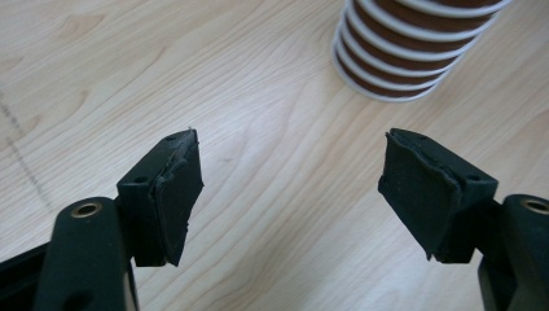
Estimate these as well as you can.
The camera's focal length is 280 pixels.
distance the point at (143, 245) and the point at (91, 69)
Measure in cm.

19.1

What is the range offset of the point at (225, 70) behind the point at (449, 272)? Measure in cm.

5.4

Which sits closer to the camera, the point at (237, 267) or the point at (91, 69), in this frame?

point at (237, 267)

Measured from the camera, is the point at (143, 245) farther than the point at (110, 80)?

Nope

